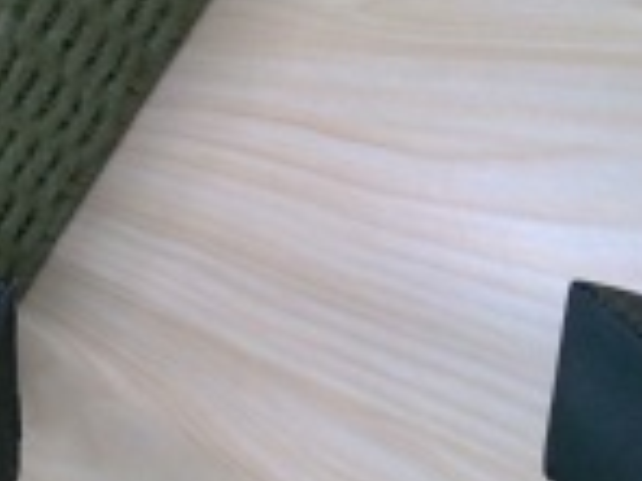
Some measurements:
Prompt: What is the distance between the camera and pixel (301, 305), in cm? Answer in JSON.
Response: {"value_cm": 28.7}

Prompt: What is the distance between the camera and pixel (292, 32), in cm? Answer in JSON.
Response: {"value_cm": 36.0}

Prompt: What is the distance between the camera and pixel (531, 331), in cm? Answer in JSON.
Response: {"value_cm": 24.2}

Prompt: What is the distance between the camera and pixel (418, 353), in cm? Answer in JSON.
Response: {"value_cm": 25.6}

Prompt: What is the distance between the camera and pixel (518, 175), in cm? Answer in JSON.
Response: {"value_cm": 26.8}

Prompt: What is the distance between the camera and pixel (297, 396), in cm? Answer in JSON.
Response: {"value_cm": 27.1}

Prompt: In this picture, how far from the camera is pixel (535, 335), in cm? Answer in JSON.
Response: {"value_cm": 24.1}

